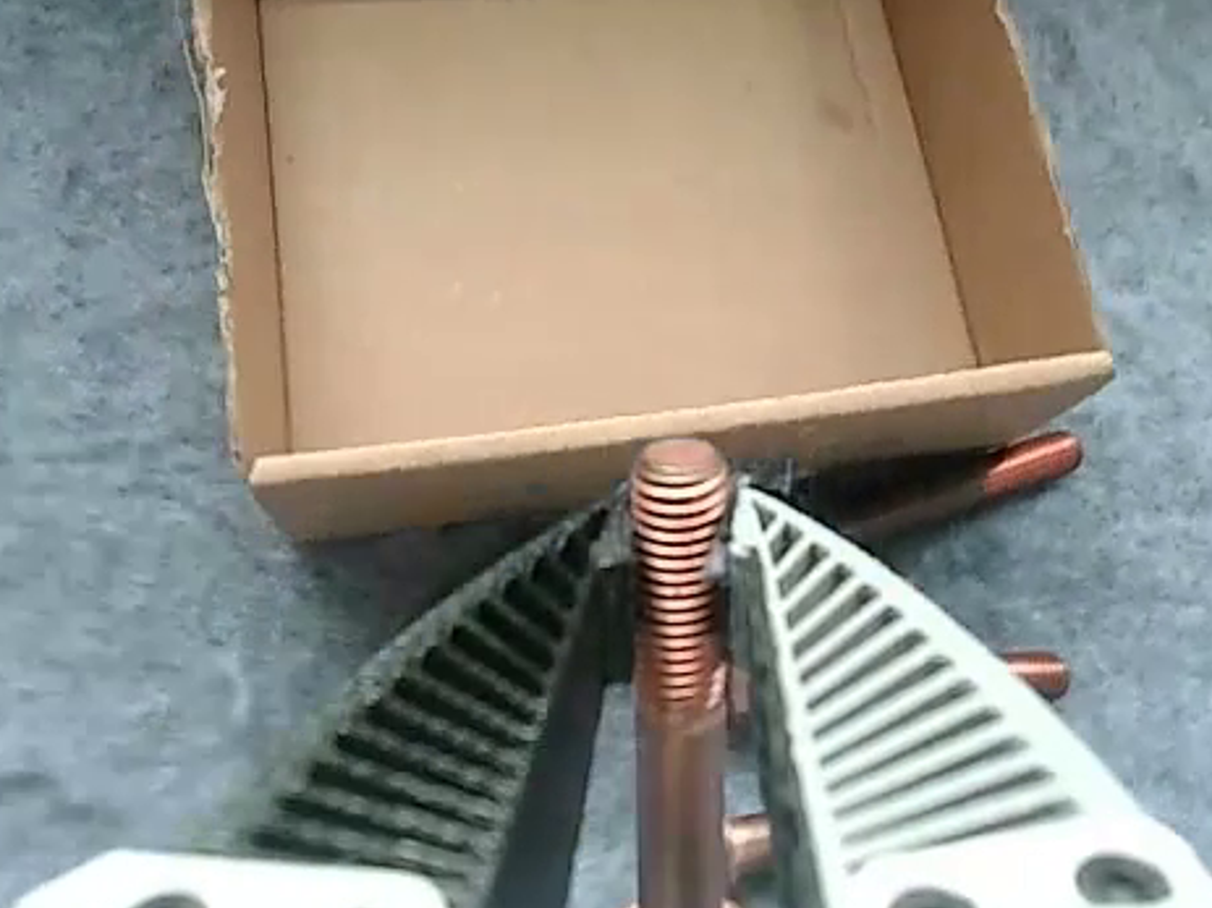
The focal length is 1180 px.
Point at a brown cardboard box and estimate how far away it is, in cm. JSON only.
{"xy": [624, 129], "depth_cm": 27.3}
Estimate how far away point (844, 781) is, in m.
0.088
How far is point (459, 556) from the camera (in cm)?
23.3
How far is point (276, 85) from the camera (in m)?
0.259
